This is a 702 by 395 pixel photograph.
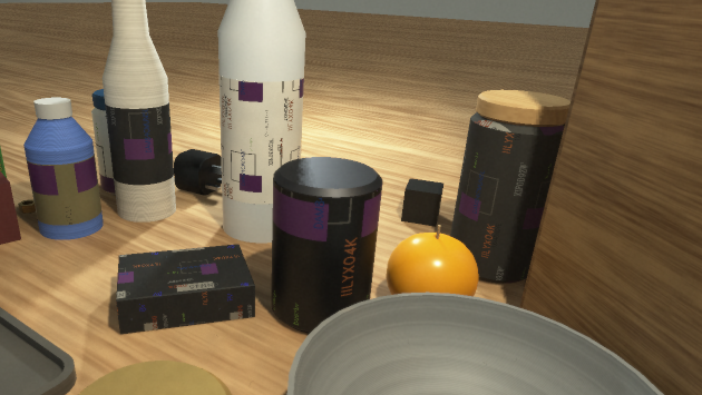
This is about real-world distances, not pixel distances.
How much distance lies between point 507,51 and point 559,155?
81.82 inches

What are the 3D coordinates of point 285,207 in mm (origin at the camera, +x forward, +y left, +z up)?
(336, 42, -7)

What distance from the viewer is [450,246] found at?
0.378 m

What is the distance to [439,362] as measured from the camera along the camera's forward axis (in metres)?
0.323

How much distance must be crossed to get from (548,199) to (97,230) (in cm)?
39.4

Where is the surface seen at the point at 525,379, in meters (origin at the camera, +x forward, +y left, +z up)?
(0.312, -0.100, -0.106)

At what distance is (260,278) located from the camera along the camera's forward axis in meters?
0.428

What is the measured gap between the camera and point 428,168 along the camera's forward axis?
0.738 m

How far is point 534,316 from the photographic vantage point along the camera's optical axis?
317 mm

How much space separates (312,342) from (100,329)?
0.169m

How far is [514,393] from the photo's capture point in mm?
310

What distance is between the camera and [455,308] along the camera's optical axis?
1.084 ft

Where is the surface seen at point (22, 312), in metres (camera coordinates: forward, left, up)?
(0.355, 0.238, -0.083)

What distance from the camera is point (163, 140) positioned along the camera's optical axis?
497 mm

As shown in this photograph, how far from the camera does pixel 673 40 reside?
26.4 centimetres

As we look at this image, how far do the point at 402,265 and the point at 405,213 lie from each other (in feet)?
0.612
